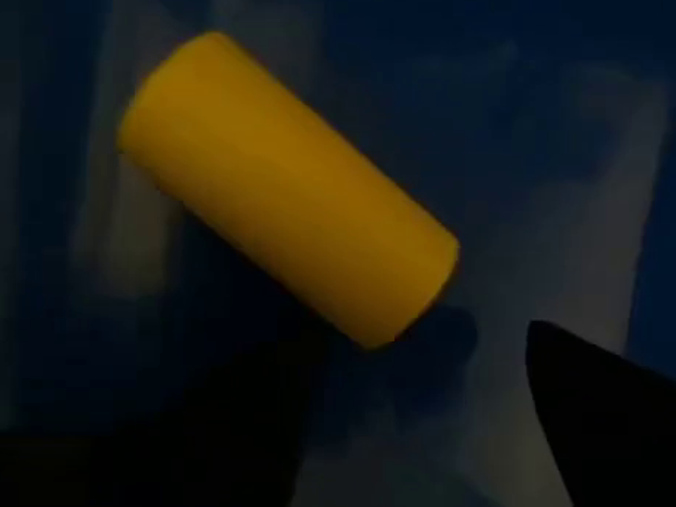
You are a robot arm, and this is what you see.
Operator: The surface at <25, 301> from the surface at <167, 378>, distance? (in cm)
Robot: 3.3cm
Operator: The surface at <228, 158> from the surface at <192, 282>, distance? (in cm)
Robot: 4.0cm
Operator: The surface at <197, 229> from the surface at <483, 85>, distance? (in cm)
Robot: 7.9cm
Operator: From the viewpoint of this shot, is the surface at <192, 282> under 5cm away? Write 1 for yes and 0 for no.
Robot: 0
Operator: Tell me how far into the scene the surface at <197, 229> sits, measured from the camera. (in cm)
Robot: 11.2cm
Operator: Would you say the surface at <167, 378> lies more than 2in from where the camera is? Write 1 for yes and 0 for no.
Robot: 1
